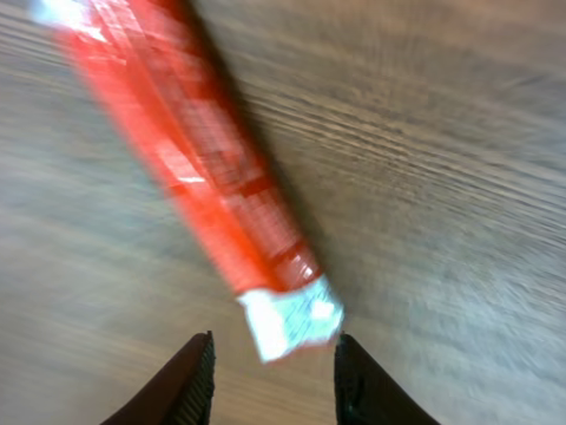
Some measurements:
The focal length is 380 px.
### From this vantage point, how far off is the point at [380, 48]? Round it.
Roughly 0.09 metres.

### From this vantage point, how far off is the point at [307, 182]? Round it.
Roughly 0.10 metres.

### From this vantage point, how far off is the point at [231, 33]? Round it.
Roughly 0.09 metres.

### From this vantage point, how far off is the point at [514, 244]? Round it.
Roughly 0.10 metres.

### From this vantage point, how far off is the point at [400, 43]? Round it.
Roughly 0.09 metres.

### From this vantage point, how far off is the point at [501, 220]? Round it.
Roughly 0.10 metres.

